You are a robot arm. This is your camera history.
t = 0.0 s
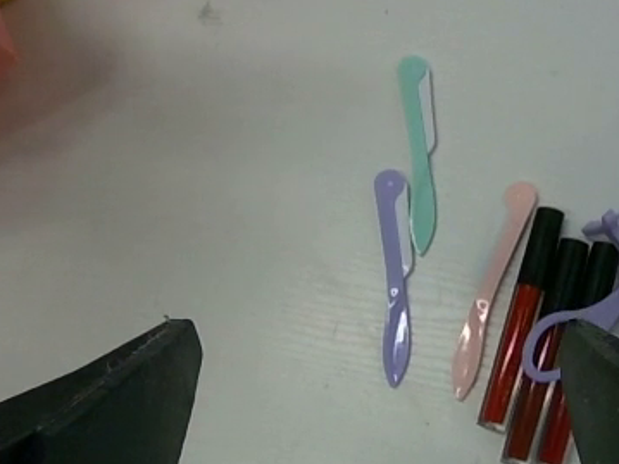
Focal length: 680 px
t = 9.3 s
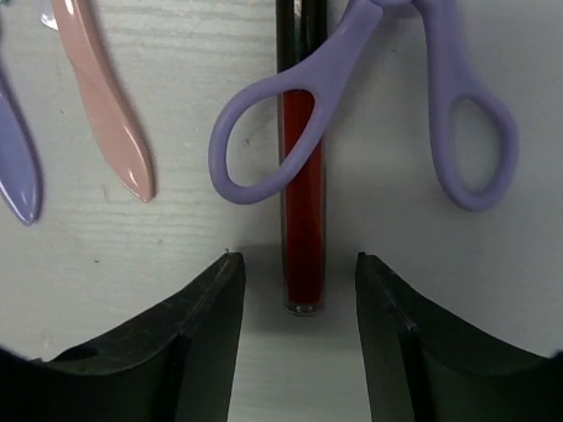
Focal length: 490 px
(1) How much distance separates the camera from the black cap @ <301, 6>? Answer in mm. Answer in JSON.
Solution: {"value_mm": 115}
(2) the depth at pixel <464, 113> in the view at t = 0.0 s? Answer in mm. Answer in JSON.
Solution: {"value_mm": 337}
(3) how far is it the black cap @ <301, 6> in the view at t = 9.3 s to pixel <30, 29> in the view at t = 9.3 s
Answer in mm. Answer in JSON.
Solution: {"value_mm": 76}
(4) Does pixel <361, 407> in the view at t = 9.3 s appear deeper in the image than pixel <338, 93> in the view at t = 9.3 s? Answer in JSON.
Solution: {"value": true}
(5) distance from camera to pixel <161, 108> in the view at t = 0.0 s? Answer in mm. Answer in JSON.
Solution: {"value_mm": 395}
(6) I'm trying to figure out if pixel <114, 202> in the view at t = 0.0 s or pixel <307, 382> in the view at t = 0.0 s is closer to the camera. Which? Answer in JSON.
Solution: {"value": "pixel <307, 382> in the view at t = 0.0 s"}
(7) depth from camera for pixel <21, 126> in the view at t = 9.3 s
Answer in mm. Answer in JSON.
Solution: {"value_mm": 142}
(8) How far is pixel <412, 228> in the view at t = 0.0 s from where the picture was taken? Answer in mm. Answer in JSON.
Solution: {"value_mm": 326}
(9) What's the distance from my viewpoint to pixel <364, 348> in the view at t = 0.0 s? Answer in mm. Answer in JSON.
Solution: {"value_mm": 319}
